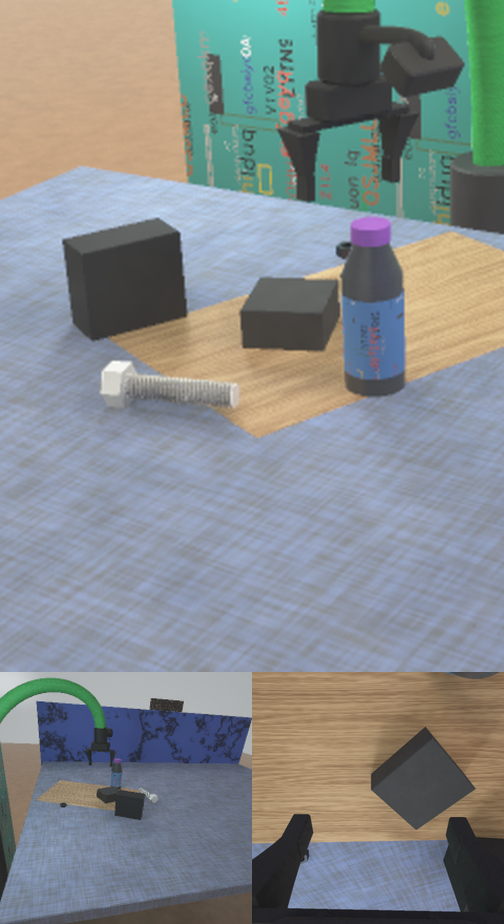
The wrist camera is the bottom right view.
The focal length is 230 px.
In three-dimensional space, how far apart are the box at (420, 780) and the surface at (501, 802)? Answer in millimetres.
124
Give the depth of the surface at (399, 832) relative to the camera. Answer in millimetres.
298
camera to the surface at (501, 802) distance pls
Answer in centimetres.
28
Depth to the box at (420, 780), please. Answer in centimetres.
22
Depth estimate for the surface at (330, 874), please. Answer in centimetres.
34
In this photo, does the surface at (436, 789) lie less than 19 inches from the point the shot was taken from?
Yes.
